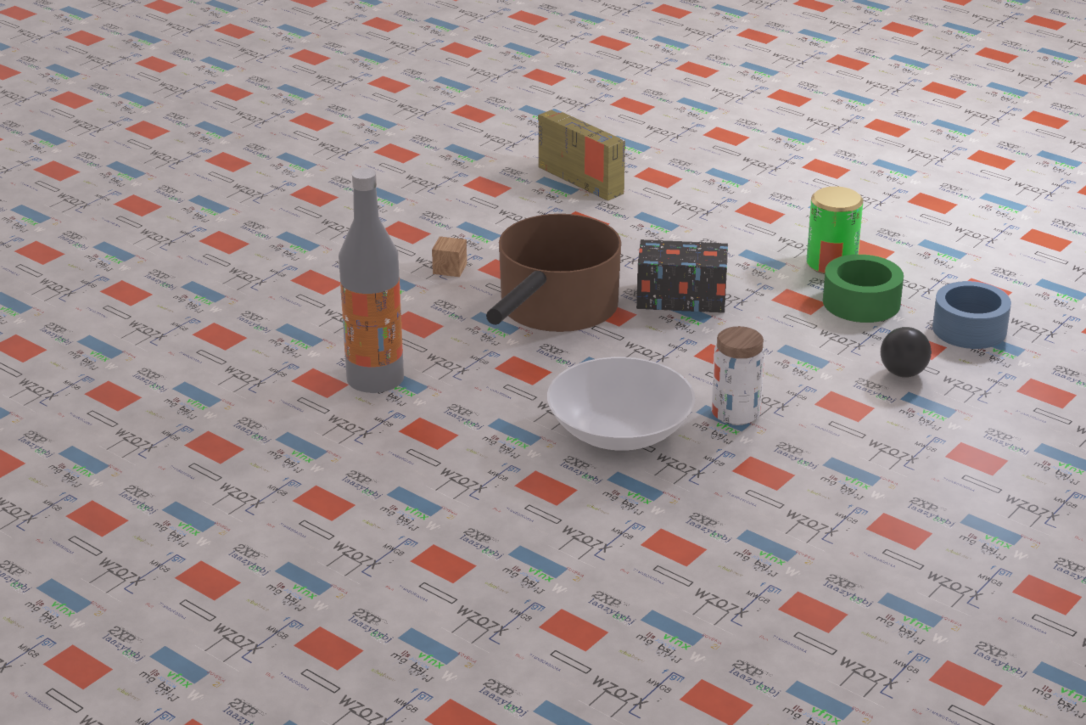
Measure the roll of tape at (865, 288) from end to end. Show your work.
Actual size: about 10.7 cm
Edge pixels: (823, 285), (901, 291)
Apparent size = sqrt((901 - 823)^2 + (291 - 285)^2) = 78 px
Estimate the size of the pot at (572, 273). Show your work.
Actual size: about 16.4 cm
Edge pixels: (500, 265), (618, 279)
Apparent size = sqrt((618 - 500)^2 + (279 - 265)^2) = 119 px
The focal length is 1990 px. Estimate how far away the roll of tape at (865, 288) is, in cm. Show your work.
Depth = focal length * actual size / apparent size = 1990 * 10.7 / 78 = 273.0 cm
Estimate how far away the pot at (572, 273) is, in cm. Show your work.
Depth = focal length * actual size / apparent size = 1990 * 16.4 / 119 = 274.3 cm
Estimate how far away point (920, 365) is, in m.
2.60
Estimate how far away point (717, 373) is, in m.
2.51
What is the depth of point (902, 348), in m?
2.59
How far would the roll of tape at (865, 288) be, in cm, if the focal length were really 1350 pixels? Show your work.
Depth = focal length * actual size / apparent size = 1350 * 10.7 / 78 = 185.2 cm
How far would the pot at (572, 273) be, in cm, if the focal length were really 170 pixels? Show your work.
Depth = focal length * actual size / apparent size = 170 * 16.4 / 119 = 23.4 cm
